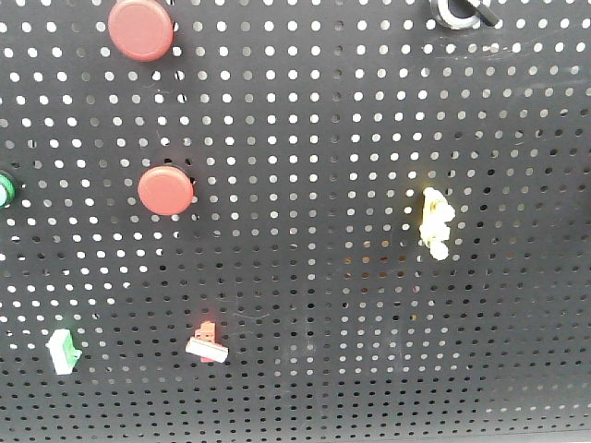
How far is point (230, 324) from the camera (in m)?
0.416
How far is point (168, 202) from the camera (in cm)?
33.2
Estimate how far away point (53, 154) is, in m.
0.336
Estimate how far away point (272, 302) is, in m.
0.408
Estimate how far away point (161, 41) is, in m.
0.286
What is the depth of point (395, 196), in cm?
36.8
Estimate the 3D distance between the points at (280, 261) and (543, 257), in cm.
23.5
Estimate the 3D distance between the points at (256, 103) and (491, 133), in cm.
18.3
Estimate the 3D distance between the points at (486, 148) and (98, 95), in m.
0.293
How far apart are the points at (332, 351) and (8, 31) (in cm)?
36.3
